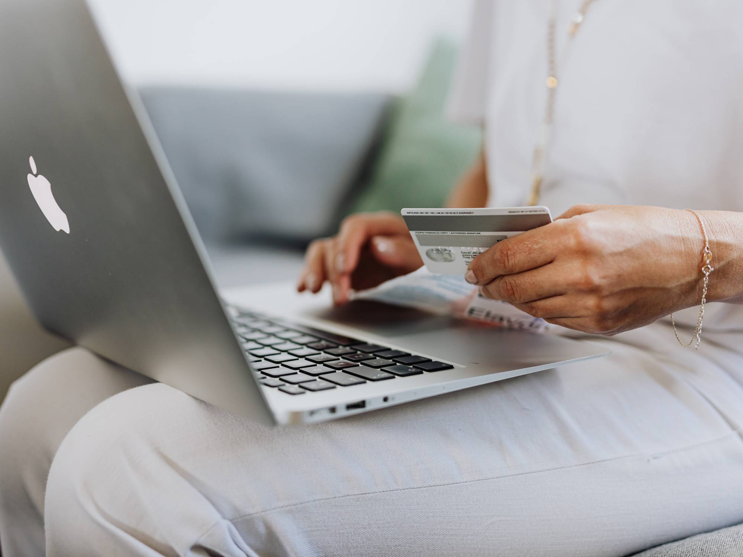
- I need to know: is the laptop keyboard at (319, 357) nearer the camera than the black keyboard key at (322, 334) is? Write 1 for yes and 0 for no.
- 1
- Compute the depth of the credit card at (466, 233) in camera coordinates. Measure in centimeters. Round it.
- 50 cm
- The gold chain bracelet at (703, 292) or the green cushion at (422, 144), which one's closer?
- the gold chain bracelet
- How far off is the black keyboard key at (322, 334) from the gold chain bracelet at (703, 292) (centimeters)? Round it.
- 24 cm
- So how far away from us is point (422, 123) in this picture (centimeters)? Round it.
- 130 cm
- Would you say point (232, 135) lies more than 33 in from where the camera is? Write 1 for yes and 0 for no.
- 1
